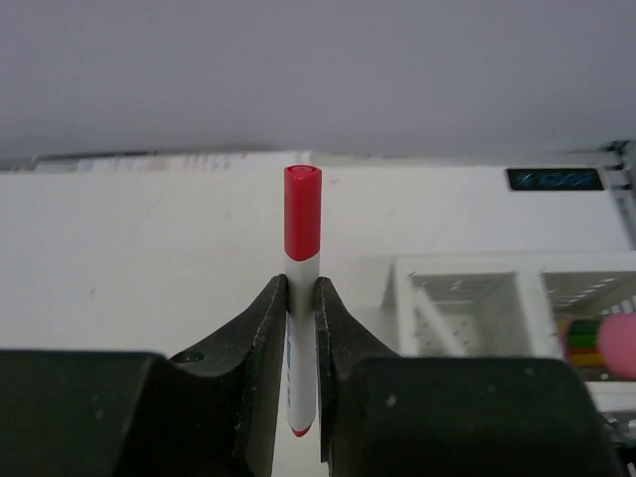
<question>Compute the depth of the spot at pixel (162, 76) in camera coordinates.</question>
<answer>Roughly 42.2 centimeters.</answer>
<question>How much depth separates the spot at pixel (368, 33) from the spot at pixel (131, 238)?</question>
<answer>Roughly 9.0 centimeters.</answer>
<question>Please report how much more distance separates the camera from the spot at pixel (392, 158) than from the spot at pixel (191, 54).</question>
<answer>Roughly 11.5 centimeters.</answer>
